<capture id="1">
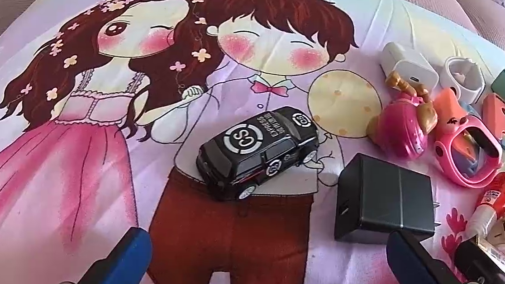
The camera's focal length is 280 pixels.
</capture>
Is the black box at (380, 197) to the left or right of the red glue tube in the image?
left
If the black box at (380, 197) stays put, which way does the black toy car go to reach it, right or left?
right
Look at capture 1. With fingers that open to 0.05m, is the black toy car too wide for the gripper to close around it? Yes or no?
no
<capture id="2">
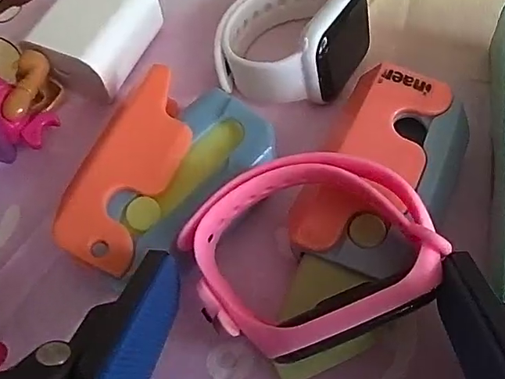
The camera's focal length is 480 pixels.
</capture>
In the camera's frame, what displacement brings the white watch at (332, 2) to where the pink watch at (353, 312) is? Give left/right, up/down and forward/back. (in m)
0.002 to the right; 0.087 down; 0.055 back
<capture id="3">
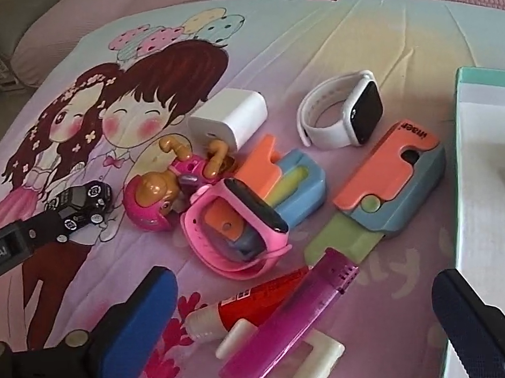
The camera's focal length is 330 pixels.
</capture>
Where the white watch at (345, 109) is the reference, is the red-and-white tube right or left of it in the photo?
left
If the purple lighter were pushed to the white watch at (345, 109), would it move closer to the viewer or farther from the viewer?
farther
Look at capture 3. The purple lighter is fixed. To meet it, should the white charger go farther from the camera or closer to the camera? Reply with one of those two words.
closer
